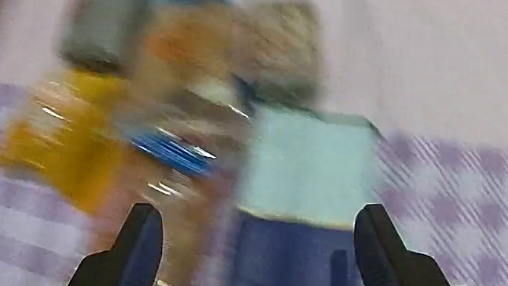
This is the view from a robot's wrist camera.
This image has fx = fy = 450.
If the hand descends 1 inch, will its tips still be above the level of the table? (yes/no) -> yes
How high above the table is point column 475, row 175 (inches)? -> 0.0 inches
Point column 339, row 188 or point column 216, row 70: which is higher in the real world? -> point column 216, row 70
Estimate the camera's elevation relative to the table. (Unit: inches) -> 7.1 inches
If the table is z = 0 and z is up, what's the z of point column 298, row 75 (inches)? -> 0.8 inches
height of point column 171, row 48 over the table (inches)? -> 1.4 inches
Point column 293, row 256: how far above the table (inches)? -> 0.6 inches
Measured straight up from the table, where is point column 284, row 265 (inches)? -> 0.6 inches
